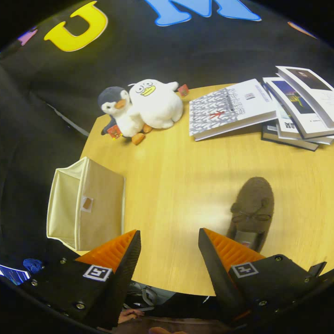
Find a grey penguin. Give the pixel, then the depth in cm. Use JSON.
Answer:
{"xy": [120, 113], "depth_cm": 44.2}

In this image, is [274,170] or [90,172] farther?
[90,172]

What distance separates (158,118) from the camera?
0.457 m

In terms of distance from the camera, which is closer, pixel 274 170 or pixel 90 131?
pixel 274 170

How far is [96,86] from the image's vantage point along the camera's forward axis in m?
0.603

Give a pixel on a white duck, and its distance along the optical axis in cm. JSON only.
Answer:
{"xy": [155, 103], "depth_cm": 41.6}

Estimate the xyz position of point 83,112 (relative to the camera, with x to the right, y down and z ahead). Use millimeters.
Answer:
(-541, -413, 829)

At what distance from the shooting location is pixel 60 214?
1.268 feet

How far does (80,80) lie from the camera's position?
54.6 cm

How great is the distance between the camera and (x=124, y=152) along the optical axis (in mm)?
556

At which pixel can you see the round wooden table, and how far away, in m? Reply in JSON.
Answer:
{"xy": [183, 185], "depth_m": 0.397}

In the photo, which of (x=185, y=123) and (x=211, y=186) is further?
(x=185, y=123)

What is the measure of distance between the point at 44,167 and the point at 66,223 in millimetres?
644

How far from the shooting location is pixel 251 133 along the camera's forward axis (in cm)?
36.9

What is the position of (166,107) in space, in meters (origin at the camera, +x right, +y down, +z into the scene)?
(-0.003, -0.205, 0.429)

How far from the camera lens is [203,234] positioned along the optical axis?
0.133 metres

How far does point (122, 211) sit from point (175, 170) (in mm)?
218

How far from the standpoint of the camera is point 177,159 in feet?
1.437

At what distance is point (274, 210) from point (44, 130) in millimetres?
1235

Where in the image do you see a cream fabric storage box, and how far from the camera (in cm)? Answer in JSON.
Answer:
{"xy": [85, 209], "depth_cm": 31.4}

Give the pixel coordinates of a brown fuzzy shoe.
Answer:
(253, 211)

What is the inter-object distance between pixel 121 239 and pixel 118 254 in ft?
0.088
